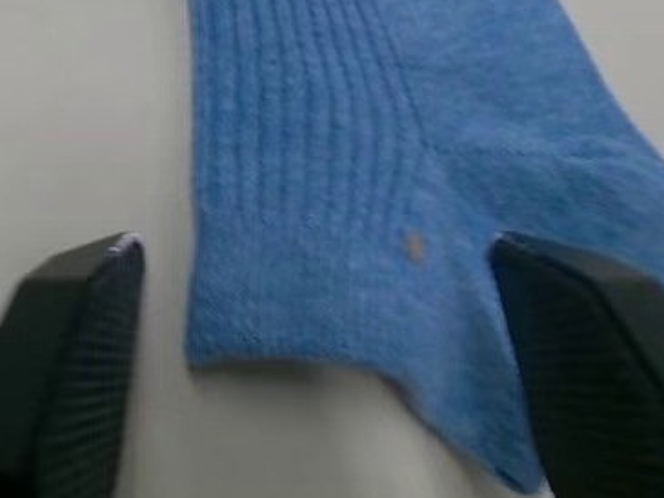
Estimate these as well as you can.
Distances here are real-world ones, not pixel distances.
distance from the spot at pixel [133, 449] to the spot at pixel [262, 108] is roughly 0.051 m
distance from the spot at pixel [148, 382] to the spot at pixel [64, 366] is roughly 0.028 m
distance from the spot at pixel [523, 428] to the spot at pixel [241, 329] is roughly 0.045 m
